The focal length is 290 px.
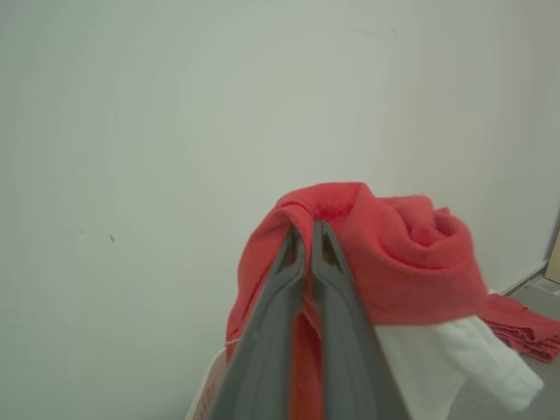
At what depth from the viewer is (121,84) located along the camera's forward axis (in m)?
0.348

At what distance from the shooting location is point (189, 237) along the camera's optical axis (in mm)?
425

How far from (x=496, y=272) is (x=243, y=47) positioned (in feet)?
3.355

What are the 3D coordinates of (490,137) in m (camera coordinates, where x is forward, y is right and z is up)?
(0.687, 0.547, 0.189)

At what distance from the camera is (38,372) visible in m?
0.371

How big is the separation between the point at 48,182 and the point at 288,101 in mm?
328

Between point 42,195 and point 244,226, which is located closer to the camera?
point 42,195

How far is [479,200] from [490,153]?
0.130 m

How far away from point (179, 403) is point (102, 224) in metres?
0.336

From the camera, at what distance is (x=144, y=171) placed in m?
0.381

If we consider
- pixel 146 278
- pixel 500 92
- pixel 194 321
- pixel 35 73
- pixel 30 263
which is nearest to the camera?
pixel 35 73

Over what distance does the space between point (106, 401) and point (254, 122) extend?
1.549 feet

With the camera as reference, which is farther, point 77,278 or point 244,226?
point 244,226

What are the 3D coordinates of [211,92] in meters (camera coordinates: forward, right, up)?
(0.394, -0.091, 0.158)

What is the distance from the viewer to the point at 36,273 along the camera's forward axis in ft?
1.148

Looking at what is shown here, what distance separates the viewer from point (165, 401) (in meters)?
0.466

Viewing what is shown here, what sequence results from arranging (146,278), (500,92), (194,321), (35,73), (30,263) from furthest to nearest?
1. (500,92)
2. (194,321)
3. (146,278)
4. (30,263)
5. (35,73)

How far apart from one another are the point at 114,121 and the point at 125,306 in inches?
9.76

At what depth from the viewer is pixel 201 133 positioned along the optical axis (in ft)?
1.317

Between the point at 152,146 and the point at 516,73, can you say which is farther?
the point at 516,73

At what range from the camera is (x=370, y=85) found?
504mm

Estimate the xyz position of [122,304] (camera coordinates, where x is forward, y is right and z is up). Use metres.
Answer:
(0.403, -0.219, -0.132)

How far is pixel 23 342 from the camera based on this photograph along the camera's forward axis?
357 mm
